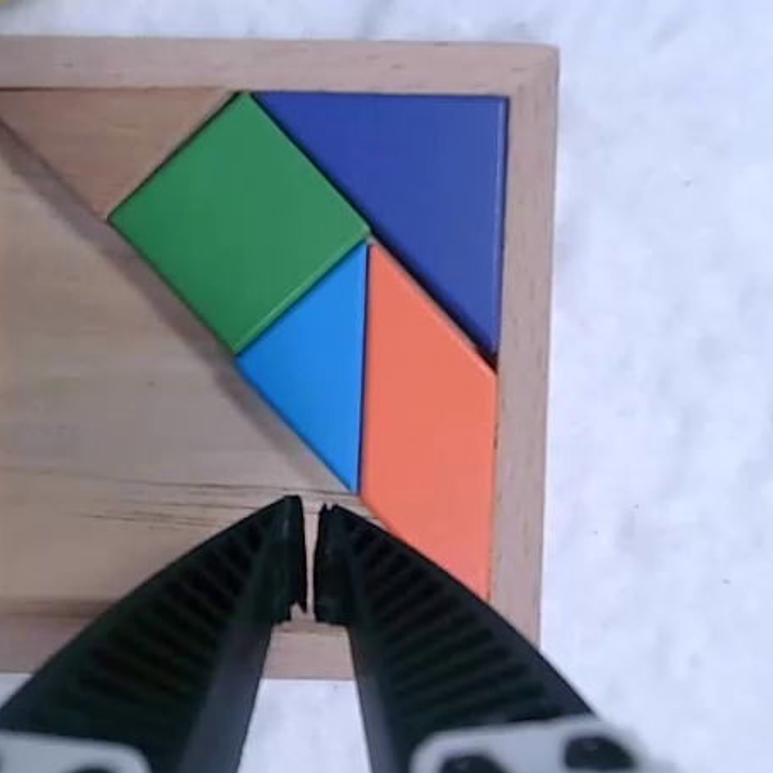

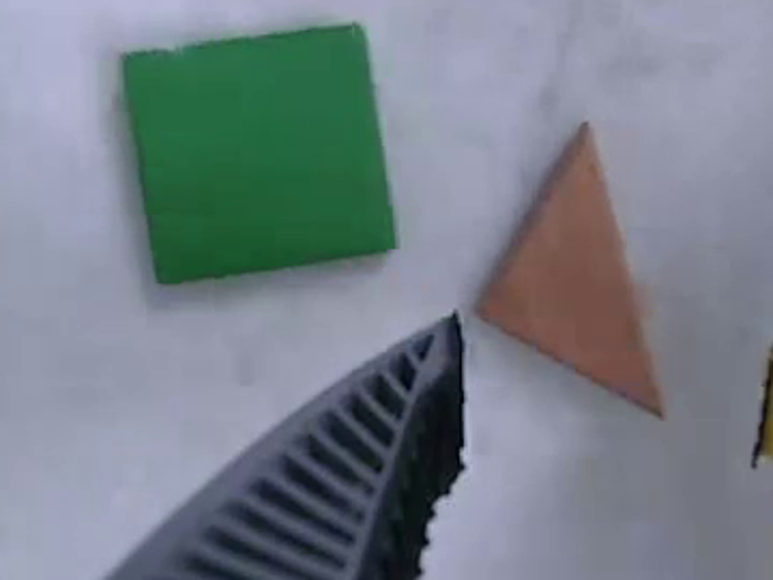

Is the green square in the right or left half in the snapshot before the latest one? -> Left
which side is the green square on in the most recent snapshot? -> Left
